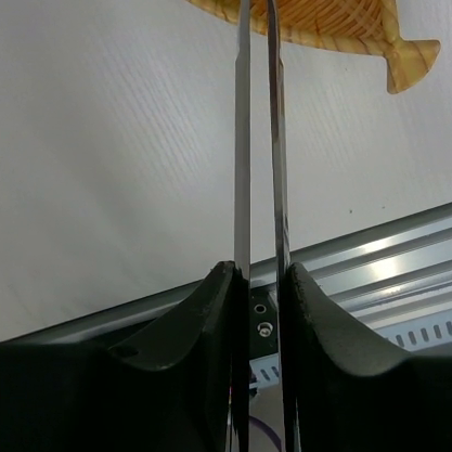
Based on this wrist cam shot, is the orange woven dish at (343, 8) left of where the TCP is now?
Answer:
Nope.
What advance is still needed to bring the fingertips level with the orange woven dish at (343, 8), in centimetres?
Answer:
13.8
